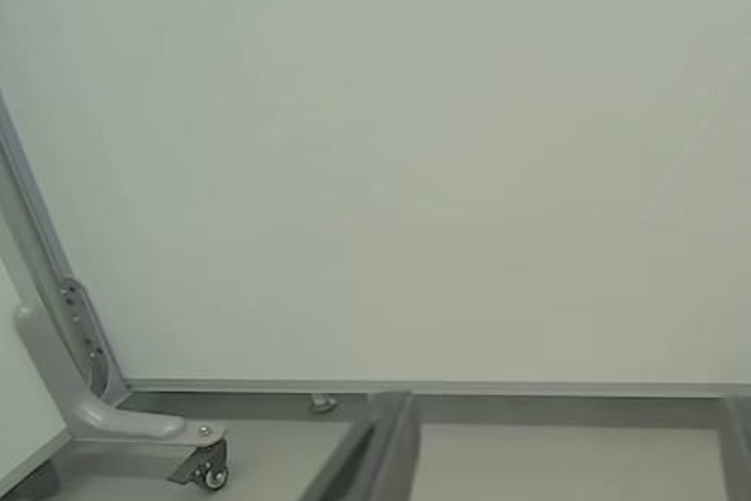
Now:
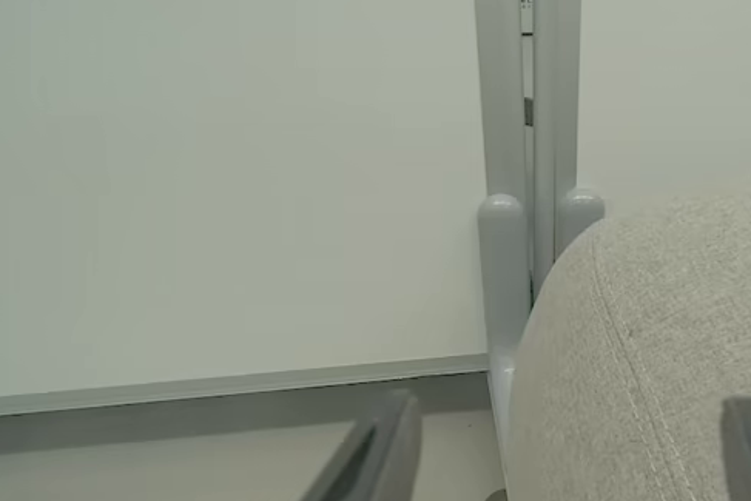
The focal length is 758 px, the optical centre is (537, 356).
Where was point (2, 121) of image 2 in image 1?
[495, 193]
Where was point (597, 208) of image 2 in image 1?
out of view
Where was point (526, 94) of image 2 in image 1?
out of view
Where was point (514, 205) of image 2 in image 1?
out of view
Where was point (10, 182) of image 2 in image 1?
[490, 233]
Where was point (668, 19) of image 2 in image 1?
out of view
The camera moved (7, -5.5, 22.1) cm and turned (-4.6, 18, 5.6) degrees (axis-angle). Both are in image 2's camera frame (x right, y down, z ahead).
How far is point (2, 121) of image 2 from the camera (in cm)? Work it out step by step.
Same point in image 1: (495, 193)
Lens distortion: too large to triangulate
Depth by eye ≈ 54.8 cm
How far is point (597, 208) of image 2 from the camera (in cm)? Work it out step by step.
Same point in image 1: out of view, so can't triangulate
Depth by eye ≈ 63.9 cm
